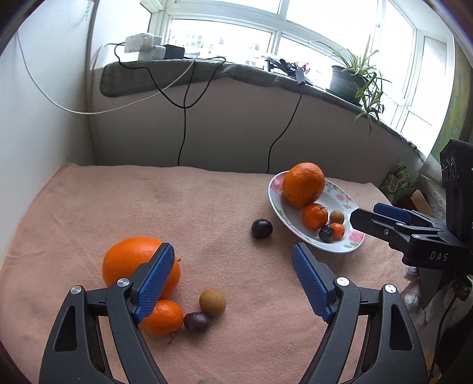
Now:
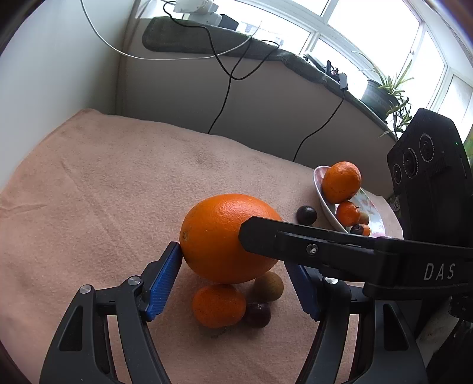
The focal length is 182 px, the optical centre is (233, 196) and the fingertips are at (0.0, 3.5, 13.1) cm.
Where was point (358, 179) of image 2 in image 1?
[318, 178]
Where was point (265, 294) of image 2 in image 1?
[205, 308]
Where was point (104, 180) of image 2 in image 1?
[83, 227]
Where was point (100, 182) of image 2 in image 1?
[80, 229]
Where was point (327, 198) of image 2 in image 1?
[290, 205]
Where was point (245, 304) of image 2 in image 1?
[182, 316]
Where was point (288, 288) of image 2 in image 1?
[238, 303]
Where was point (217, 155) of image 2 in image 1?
[173, 187]
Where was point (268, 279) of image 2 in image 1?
[208, 294]
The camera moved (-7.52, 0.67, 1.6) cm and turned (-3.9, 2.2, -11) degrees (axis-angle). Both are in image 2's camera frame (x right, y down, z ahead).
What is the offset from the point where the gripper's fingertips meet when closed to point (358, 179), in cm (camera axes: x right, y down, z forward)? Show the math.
Match in image 1: (318, 178)
Lens distortion: too large to triangulate
Depth by eye ≈ 23.3 cm
Right of the camera ≈ 19.5 cm
Down from the camera ≈ -2.7 cm
Offset = (right, down, depth) − fingertips = (19.5, -2.7, 23.3) − (0.0, 3.5, 13.1) = (19.5, -6.2, 10.2) cm
Between the fingers? no
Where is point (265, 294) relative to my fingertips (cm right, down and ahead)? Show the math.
Match in image 1: (205, 308)
Lens distortion: too large to triangulate
Depth by eye ≈ 13.1 cm
Right of the camera ≈ 2.6 cm
Down from the camera ≈ 7.9 cm
Offset = (right, down, depth) − fingertips = (2.6, 7.9, 13.1) − (0.0, 3.5, 13.1) = (2.6, 4.4, 0.0) cm
Between the fingers? no
